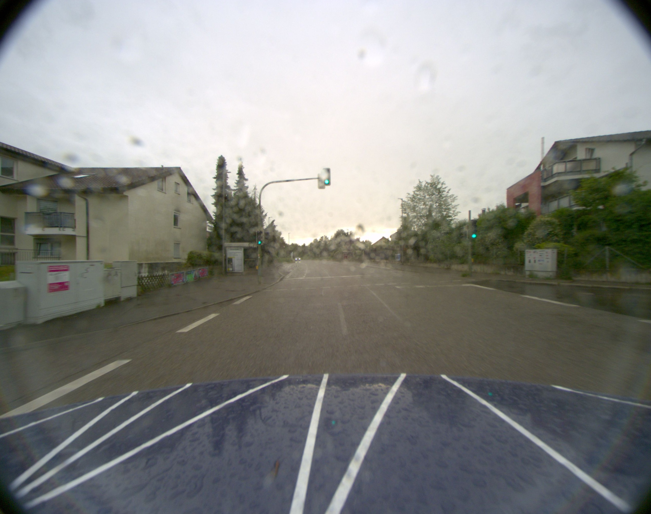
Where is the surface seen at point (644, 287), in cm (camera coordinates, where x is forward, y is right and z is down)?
(873, 1214, 106)

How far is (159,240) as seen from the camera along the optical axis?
18.4m

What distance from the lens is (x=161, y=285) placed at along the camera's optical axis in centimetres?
1130

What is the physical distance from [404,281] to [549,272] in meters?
6.78

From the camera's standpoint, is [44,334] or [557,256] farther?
[557,256]

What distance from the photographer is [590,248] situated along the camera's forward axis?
36.5 ft

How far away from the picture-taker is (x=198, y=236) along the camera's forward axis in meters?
23.8

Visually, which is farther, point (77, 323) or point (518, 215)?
point (518, 215)

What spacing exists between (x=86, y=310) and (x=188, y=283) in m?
6.76

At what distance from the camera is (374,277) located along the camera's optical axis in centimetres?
1538

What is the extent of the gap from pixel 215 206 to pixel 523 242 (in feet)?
99.9

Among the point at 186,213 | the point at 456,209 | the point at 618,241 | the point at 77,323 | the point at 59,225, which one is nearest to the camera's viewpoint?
the point at 77,323

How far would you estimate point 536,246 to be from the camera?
1234cm

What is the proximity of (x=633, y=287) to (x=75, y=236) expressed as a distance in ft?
93.3

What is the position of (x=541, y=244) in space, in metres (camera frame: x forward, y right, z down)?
(12.25, 11.49, -0.80)

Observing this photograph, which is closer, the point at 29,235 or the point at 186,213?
the point at 29,235

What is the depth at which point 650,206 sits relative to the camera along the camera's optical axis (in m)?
9.32

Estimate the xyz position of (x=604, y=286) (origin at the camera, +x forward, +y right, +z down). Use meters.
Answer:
(8.92, 10.84, 1.07)

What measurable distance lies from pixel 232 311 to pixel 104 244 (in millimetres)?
14628

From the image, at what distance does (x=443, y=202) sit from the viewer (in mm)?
26764

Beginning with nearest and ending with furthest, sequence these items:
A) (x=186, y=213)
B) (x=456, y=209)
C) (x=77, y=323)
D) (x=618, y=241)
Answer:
(x=77, y=323) < (x=618, y=241) < (x=186, y=213) < (x=456, y=209)

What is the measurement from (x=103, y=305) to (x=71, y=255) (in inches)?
512

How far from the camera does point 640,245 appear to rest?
954 cm
